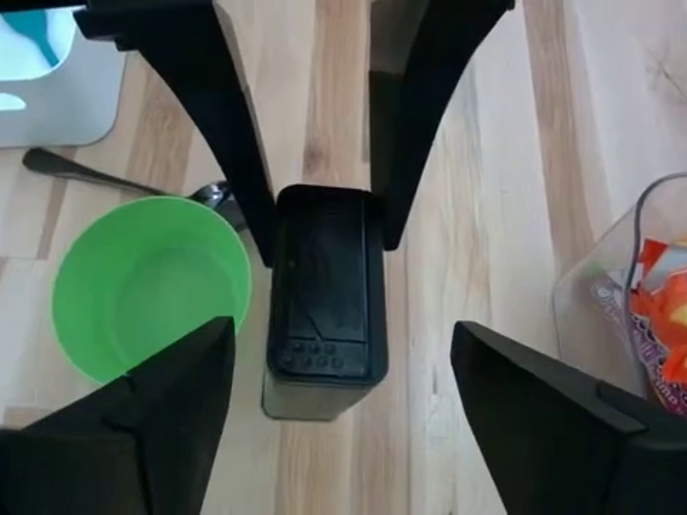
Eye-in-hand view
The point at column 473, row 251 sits 33 centimeters from the camera.
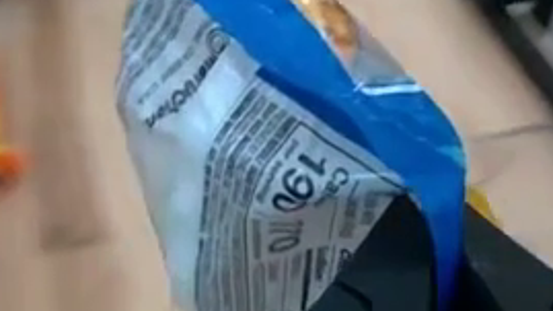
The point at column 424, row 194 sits 9 centimeters from the camera.
